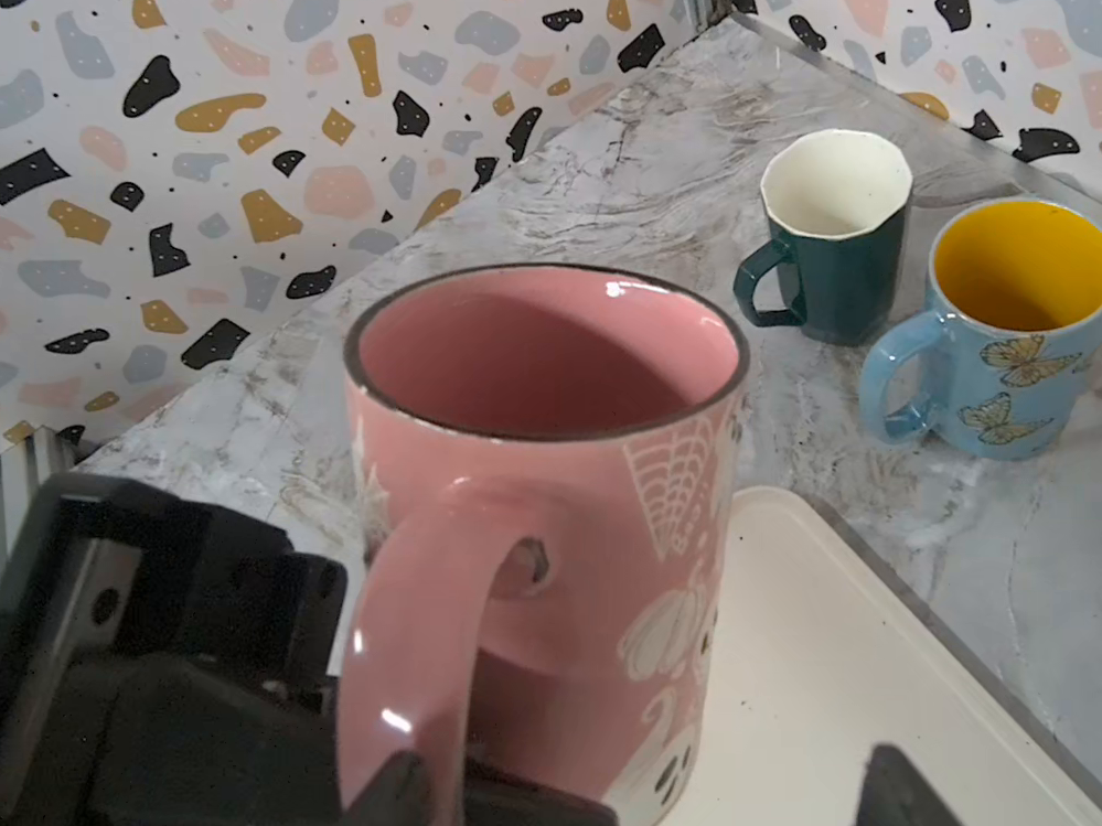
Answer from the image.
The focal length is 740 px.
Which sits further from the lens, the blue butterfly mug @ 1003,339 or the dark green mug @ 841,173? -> the dark green mug
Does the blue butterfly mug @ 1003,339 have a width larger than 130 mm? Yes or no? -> no
